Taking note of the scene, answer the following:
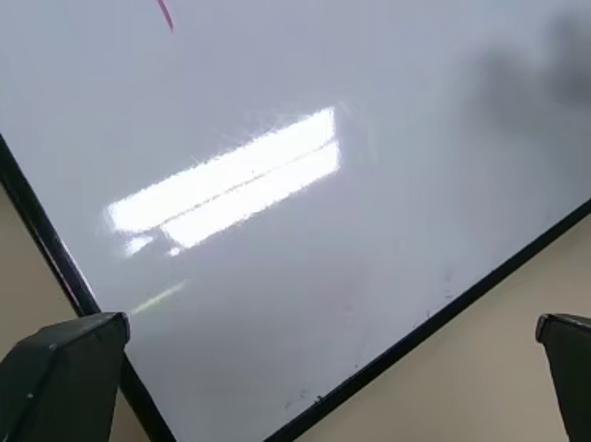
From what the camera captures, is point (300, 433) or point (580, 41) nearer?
point (300, 433)

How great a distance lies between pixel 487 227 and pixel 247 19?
0.331 feet

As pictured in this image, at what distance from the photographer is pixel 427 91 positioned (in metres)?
0.215

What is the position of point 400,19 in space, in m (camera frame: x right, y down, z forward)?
(0.035, -0.067, 0.218)

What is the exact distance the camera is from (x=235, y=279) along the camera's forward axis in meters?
0.167

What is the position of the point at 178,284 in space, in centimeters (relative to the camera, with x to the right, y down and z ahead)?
(-3.0, 1.6, 16.0)

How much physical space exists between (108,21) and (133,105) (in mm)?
24

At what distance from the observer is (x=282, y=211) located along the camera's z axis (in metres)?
0.179

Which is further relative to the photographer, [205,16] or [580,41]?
[580,41]

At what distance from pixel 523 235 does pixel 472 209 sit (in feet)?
0.073

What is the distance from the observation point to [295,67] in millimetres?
194

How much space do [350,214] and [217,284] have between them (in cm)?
4.8

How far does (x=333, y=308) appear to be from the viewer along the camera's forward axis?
17.6 centimetres

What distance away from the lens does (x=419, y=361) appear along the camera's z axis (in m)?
0.200

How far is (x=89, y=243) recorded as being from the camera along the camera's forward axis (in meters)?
0.153

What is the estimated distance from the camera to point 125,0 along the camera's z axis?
0.572 ft

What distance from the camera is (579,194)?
0.766ft

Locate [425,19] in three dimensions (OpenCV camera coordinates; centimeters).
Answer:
(4.5, -6.9, 22.3)

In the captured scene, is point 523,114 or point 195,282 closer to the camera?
point 195,282

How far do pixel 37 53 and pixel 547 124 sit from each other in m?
0.176

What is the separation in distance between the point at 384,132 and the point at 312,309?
64 mm
